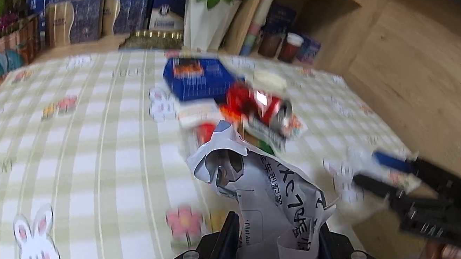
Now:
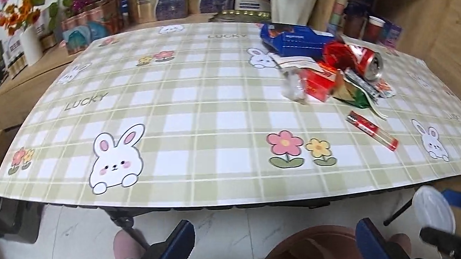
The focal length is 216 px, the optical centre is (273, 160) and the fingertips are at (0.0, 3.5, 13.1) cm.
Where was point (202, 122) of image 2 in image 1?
[102, 204]
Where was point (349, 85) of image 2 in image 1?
[252, 138]
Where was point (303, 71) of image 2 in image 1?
[201, 129]
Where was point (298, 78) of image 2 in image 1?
[195, 138]
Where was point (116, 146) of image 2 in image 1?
[32, 235]
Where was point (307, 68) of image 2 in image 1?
[206, 125]
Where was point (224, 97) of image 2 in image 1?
[122, 167]
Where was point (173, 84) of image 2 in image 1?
[73, 150]
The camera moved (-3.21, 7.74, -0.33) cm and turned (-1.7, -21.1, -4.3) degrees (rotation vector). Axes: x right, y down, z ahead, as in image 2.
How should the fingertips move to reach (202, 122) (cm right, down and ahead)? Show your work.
In image 1: (102, 204)
Lens distortion: too large to triangulate
Depth by eye ≈ 24.7 cm
Right of the camera ≈ -8.6 cm
Down from the camera ≈ -4.6 cm
Offset = (right, down, depth) − fingertips = (-8.6, -4.6, 24.7) − (0.0, 3.5, 13.1) = (-8.6, -8.1, 11.6) cm
Between the fingers? no
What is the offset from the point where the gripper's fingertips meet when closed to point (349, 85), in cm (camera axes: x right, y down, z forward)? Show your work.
In image 1: (252, 138)
Lens distortion: too large to triangulate
Depth by eye ≈ 29.4 cm
Right of the camera ≈ 11.3 cm
Down from the camera ≈ -11.2 cm
Offset = (right, down, depth) − fingertips = (11.3, -11.2, 29.4) − (0.0, 3.5, 13.1) = (11.3, -14.7, 16.3) cm
Between the fingers? no
